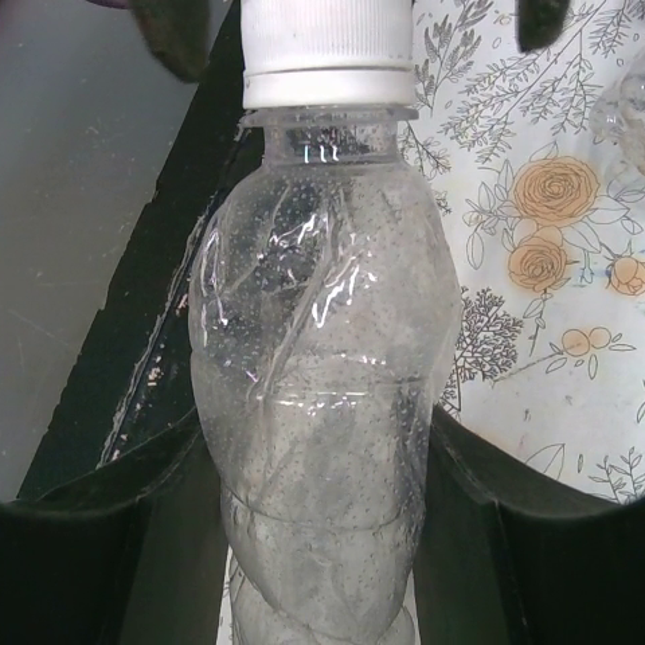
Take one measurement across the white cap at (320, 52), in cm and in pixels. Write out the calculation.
Actual size ≈ 2.8 cm
Endpoints: (245, 54), (412, 51)
Size in pixels = √((412 − 245)² + (54 − 51)²) = 167 px
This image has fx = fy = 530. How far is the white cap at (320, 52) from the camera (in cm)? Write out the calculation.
Distance = focal length × actual size / size in pixels = 530 × 2.8 / 167 = 8.9 cm
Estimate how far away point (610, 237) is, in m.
0.24
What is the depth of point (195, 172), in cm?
35.9
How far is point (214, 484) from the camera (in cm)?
10.4
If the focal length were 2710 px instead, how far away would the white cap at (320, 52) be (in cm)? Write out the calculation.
Distance = focal length × actual size / size in pixels = 2710 × 2.8 / 167 = 45.4 cm
